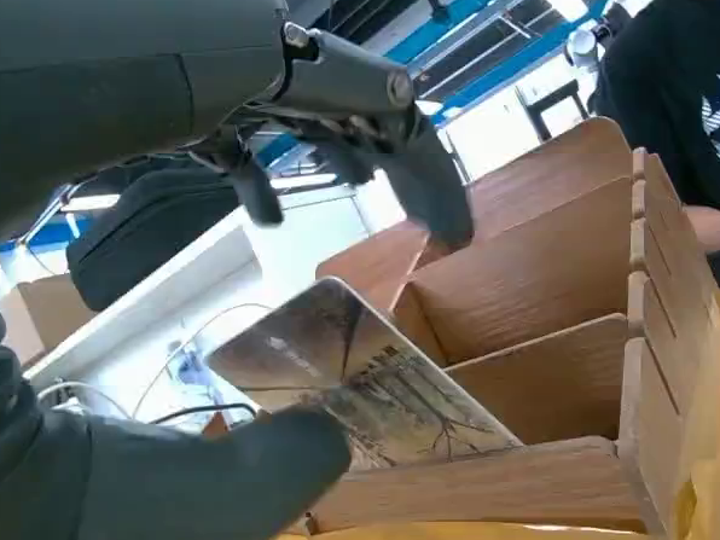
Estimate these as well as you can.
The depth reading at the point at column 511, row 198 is 25cm.
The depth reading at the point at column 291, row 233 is 58cm.
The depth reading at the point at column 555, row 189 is 24cm.
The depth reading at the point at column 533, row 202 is 24cm.
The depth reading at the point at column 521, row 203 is 24cm.
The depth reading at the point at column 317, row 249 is 61cm.
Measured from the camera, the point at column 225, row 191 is 70cm away.
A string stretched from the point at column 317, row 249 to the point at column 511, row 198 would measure 38cm.
